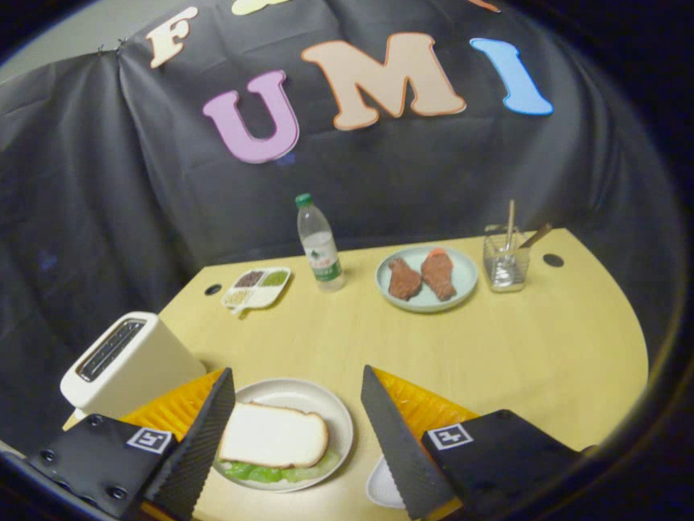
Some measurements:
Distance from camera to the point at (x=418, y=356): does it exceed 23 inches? no
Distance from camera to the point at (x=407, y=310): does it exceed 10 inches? yes
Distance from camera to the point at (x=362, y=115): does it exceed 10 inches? yes
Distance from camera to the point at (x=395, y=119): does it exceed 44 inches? no
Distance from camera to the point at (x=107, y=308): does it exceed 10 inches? yes
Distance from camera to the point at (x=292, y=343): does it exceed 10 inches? yes
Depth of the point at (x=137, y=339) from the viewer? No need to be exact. 10 inches
